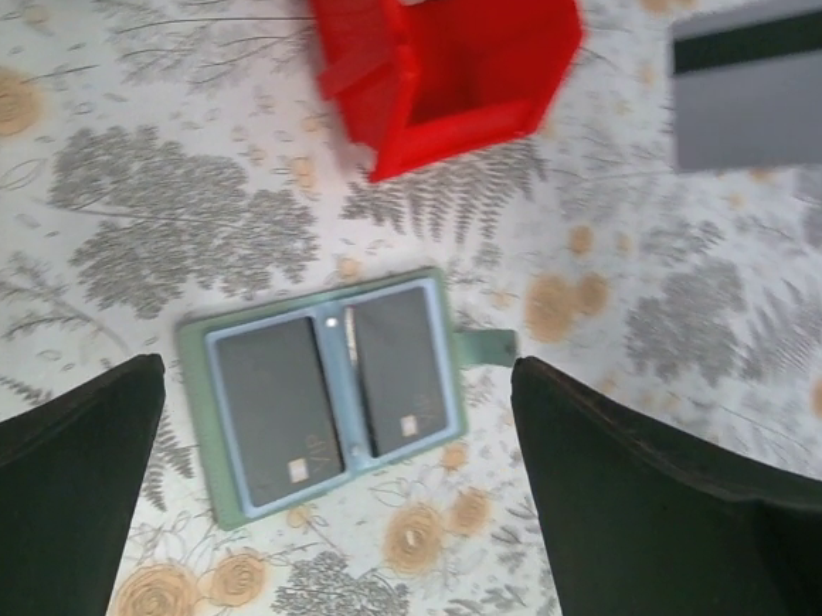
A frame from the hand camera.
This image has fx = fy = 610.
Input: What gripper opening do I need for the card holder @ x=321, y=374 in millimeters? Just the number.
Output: 100
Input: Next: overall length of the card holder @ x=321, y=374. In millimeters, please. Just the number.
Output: 175
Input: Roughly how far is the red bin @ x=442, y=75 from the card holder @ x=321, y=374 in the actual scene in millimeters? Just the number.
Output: 193
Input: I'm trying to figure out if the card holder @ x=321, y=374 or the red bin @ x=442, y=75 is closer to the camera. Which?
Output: card holder
